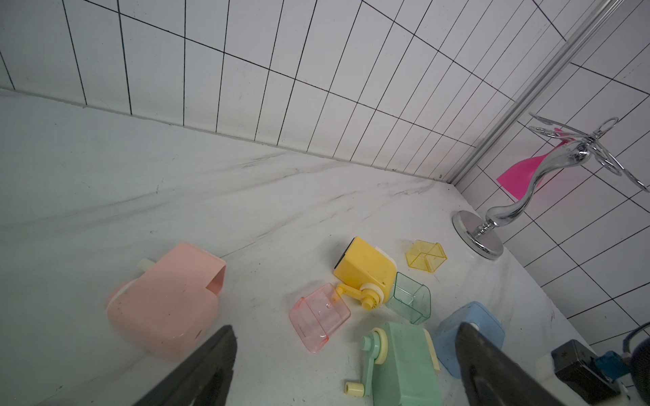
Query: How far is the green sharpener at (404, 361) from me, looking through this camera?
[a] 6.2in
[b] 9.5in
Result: b
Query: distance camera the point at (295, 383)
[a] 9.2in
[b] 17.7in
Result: a
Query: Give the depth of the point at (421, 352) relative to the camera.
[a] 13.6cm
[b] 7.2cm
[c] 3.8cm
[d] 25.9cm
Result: d
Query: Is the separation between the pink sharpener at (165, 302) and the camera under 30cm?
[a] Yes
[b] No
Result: a
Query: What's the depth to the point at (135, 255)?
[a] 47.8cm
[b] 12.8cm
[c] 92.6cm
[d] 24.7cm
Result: d
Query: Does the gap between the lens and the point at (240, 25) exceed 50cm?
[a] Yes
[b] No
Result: b
